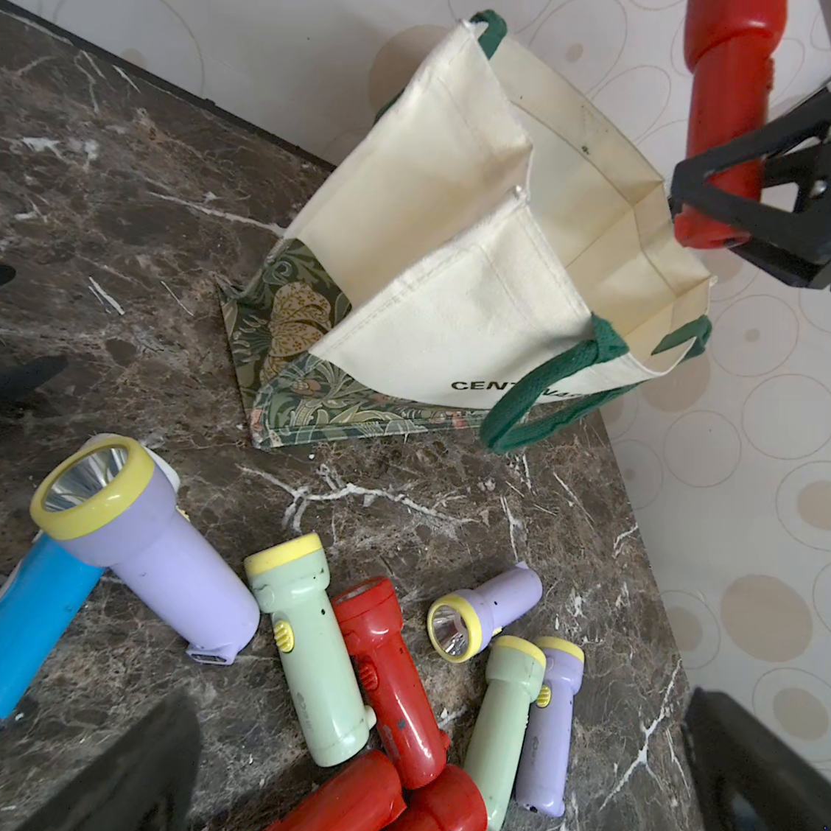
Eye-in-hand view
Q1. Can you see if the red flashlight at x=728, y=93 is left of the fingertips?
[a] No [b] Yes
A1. [a]

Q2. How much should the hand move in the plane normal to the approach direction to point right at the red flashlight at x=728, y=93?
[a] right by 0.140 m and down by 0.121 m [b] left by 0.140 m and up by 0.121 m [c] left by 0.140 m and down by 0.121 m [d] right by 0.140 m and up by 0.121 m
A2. [d]

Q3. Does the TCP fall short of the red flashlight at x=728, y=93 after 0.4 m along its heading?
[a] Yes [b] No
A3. [b]

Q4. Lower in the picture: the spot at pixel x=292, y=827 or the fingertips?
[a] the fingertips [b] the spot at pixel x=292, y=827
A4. [b]

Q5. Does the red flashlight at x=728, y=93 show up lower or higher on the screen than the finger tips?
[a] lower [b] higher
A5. [b]

